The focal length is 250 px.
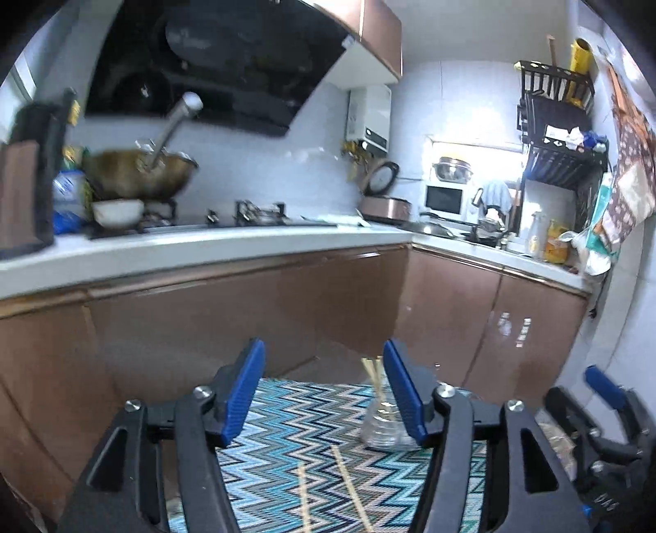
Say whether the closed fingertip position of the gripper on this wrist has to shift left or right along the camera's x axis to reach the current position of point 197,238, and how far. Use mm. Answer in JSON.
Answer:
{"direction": "left", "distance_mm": 218}

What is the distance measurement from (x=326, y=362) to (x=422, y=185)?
134.6 centimetres

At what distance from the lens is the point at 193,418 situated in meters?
0.064

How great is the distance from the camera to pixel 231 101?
0.730 meters

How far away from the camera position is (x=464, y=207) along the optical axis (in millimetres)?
1351

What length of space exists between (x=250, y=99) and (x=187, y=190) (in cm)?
43.6

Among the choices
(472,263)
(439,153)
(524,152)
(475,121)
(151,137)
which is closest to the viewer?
(151,137)

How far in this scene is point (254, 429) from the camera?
408 mm

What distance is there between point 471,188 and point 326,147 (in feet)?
3.025

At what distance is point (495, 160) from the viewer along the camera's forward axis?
4.130 ft

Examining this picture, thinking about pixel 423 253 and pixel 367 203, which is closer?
pixel 423 253

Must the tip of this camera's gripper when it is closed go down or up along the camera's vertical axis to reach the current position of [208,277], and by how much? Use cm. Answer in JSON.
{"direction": "up", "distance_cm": 3.2}

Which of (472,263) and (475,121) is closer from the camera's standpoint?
(472,263)

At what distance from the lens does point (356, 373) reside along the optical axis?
1.043 metres

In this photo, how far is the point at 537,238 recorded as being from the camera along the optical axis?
105.1 cm

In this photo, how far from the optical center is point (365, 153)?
1499 millimetres

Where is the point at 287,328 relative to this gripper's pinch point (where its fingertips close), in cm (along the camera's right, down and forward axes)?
(-9.4, 9.7, 49.5)

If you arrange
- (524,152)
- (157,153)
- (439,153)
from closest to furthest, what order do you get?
(157,153)
(524,152)
(439,153)

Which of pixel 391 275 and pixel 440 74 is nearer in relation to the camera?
pixel 391 275

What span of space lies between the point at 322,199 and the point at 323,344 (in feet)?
3.036

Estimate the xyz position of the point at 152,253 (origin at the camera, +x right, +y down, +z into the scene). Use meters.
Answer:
(-0.268, -0.034, 0.325)

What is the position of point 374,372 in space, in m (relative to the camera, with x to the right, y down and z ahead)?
(0.079, 0.155, 0.378)

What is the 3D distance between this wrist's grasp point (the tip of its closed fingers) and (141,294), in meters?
0.352

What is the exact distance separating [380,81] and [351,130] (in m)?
0.377

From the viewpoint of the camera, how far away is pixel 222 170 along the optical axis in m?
0.922

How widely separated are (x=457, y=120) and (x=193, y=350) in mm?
1895

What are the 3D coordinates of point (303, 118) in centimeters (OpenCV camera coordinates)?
(-11.5, -83.9, 114.7)
